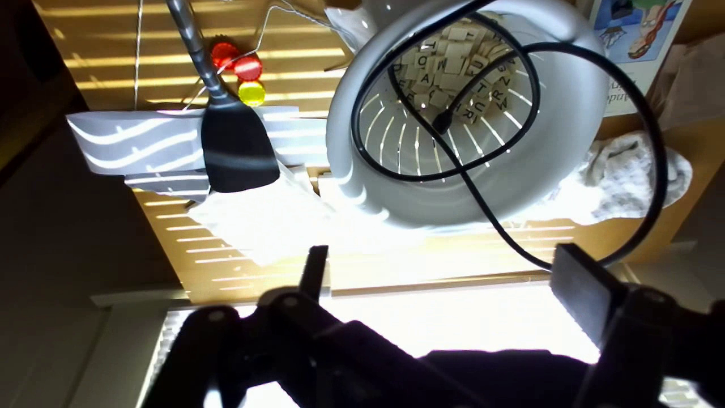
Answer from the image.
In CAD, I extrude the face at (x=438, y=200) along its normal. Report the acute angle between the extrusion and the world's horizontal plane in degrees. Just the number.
9
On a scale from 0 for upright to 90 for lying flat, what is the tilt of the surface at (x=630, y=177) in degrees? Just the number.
84
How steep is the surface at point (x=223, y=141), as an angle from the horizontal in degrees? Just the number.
29
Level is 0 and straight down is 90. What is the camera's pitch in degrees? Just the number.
48
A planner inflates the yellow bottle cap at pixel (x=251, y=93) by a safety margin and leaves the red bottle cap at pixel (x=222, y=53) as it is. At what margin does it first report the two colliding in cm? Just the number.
2.0
